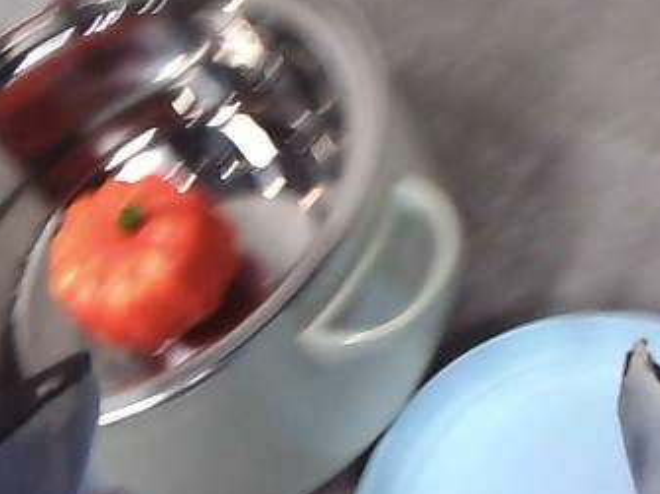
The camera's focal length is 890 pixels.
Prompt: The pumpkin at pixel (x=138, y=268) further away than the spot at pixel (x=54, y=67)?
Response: nope

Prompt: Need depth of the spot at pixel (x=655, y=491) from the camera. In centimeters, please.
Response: 11.8

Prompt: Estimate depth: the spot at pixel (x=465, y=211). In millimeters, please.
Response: 454

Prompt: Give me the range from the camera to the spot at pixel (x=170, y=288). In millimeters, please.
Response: 367

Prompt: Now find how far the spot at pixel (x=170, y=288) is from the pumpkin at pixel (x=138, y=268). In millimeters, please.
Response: 15

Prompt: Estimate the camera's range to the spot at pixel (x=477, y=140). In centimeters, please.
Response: 47.4

